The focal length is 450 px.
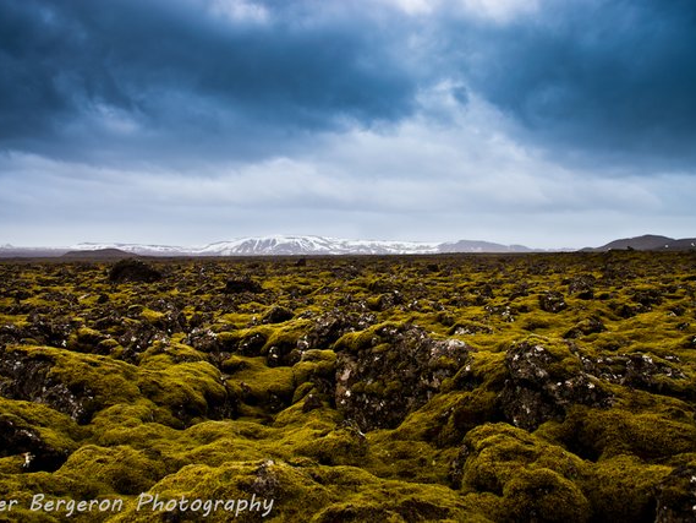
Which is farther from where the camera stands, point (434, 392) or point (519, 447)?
point (434, 392)

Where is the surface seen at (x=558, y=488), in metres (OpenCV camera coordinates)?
(3.67, 3.96, 7.93)

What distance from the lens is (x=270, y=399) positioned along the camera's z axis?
53.6 ft

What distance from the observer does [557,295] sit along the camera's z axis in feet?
107

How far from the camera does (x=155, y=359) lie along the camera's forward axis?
665 inches

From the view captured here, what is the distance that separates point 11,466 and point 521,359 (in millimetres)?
11792

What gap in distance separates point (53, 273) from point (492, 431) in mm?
82075

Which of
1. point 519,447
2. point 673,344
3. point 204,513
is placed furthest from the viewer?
point 673,344

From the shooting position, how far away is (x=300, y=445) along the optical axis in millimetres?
10866

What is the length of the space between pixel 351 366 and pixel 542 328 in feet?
46.9

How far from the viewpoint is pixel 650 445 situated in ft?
30.9

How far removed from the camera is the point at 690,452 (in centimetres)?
905

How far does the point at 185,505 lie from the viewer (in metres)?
7.35

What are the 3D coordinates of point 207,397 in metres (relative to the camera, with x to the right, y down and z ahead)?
(-4.65, 4.50, 14.77)

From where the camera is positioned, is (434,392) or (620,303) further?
(620,303)

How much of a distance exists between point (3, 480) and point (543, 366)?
462 inches

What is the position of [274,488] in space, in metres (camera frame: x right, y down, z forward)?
(-1.25, 3.85, 7.61)

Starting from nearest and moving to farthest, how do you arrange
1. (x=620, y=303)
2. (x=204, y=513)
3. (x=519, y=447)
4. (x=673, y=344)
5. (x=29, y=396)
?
(x=204, y=513)
(x=519, y=447)
(x=29, y=396)
(x=673, y=344)
(x=620, y=303)

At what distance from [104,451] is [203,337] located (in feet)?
36.9

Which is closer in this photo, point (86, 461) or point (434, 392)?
point (86, 461)

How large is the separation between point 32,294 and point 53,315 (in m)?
17.3

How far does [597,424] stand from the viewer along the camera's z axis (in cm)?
1017

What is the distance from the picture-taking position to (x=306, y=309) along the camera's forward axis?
3197 centimetres
